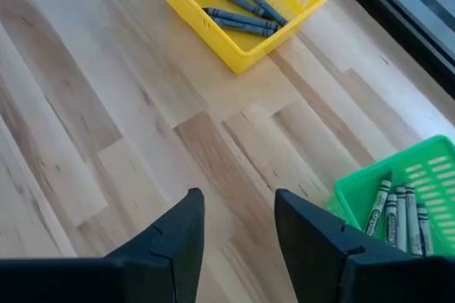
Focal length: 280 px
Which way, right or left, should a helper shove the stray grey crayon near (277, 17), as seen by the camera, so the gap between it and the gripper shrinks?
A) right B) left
B

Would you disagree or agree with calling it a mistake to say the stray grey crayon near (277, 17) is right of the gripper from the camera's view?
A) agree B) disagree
B

